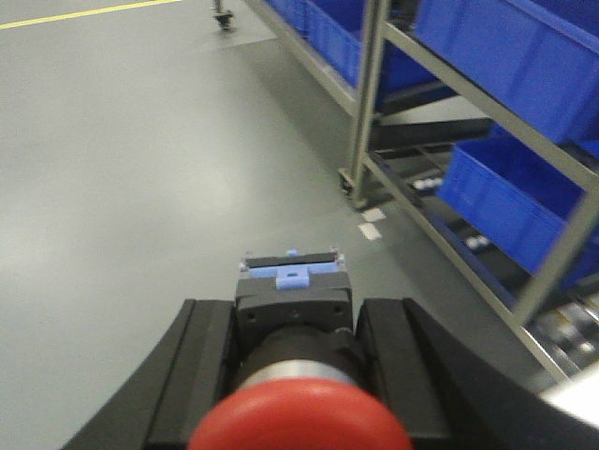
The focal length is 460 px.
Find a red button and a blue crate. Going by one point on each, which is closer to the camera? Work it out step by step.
Red button: pixel (298, 412), depth ≈ 7.1 cm
Blue crate: pixel (515, 197), depth ≈ 109.1 cm
Comparison: 7.1 < 109.1
Closer: red button
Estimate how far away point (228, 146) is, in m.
1.88
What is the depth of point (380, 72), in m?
1.24
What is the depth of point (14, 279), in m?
1.41
